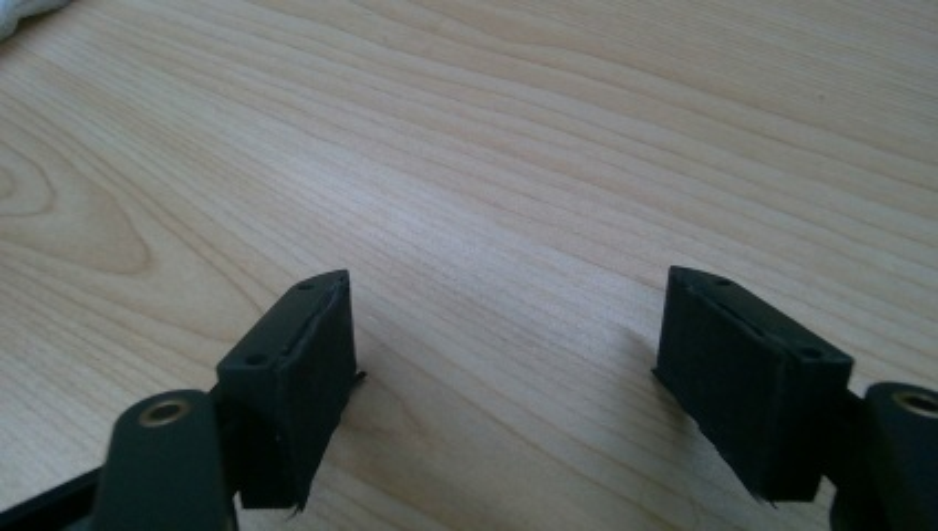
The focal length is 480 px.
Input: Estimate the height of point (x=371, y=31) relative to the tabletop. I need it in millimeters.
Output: 0
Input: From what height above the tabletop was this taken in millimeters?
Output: 103
